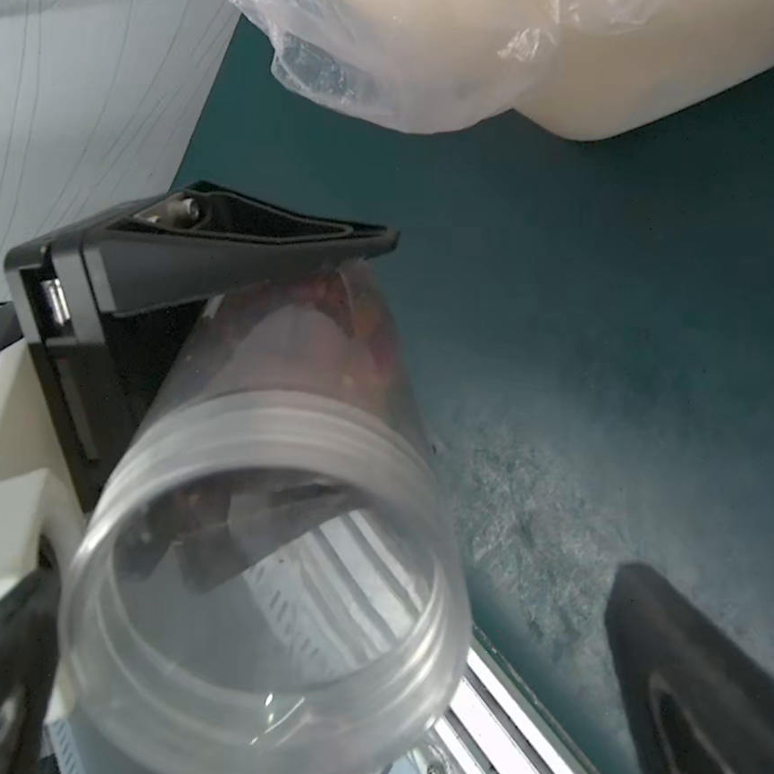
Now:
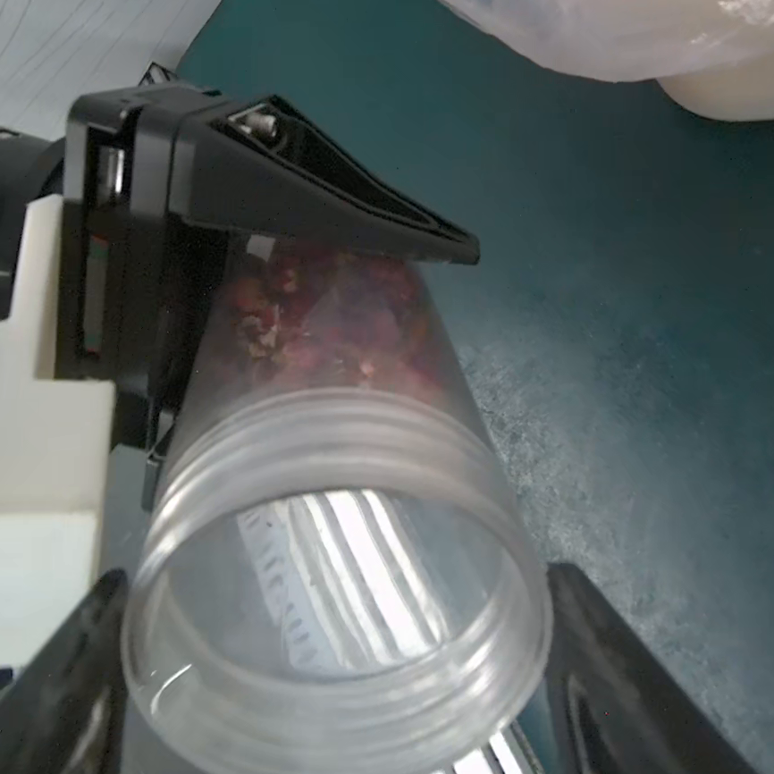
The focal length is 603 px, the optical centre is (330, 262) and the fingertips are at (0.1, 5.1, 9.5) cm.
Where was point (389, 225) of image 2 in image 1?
[301, 247]
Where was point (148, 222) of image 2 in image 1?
[90, 329]
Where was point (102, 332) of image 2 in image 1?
[93, 438]
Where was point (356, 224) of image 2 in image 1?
[270, 258]
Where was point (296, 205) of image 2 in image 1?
[212, 263]
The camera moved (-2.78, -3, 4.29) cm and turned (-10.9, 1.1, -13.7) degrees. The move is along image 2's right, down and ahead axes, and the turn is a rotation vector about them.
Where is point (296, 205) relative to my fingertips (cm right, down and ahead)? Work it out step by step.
In image 1: (212, 263)
Lens distortion: small
Corrected for the turn = (212, 263) rotated by (10.9, -1.1, 13.7) degrees = (214, 117)
Shift in y = 117 - 205 = -88 px
Pixels from centre = 117 - 262 = -145 px
Depth = (focal length · move down - pixels from centre · move ahead) / shift = (603 · (-3) - (-145) · 4.29) / (-88) = (-1809 - (-622.05)) / (-88) = -1186.95 / (-88) = 13.5 cm
Right of the camera = (x - centre x) · depth / focal length = (296 - 330) · 13.5 / 603 = -0.8 cm
Down from the camera = (y - centre y) · depth / focal length = (205 - 262) · 13.5 / 603 = -1.3 cm
From the fingertips = (right, down, depth) - fingertips = (-0.8, -1.3, 13.5) - (0.1, 5.1, 9.5) = (-0.9, -6.4, 4.0) cm
Would the fingertips close on that exact spot? no
